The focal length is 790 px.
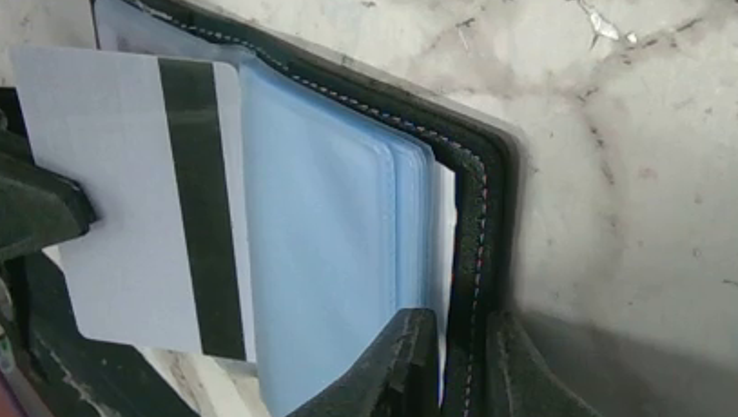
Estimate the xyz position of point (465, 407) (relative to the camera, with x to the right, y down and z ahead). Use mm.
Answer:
(19, 40, 156)

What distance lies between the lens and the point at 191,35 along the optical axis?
0.202 meters

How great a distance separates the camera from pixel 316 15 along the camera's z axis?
6.56 inches

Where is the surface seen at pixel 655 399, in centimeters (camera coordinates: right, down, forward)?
(4.8, 3.2, 12.5)

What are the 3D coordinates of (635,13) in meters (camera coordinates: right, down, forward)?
(0.038, -0.028, 0.108)

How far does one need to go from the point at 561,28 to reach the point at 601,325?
1.96 inches

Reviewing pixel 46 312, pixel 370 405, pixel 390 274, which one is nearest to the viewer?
pixel 370 405

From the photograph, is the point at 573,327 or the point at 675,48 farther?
the point at 573,327

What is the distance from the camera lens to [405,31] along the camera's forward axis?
0.147 meters

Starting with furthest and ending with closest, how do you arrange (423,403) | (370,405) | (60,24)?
(60,24), (423,403), (370,405)

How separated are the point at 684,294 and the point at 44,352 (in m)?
0.392

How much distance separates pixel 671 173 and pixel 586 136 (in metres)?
0.016

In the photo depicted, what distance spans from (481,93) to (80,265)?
0.441 feet

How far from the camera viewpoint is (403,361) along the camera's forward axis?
0.374 feet

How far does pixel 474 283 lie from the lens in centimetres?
14.3

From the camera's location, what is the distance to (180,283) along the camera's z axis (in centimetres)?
21.7

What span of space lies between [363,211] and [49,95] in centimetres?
8.9

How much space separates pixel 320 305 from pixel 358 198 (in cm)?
3.6

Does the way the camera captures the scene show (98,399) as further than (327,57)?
Yes

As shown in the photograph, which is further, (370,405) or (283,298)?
(283,298)

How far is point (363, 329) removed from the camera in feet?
0.568

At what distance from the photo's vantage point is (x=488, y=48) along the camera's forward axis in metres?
0.131

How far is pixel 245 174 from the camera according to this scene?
0.634 feet
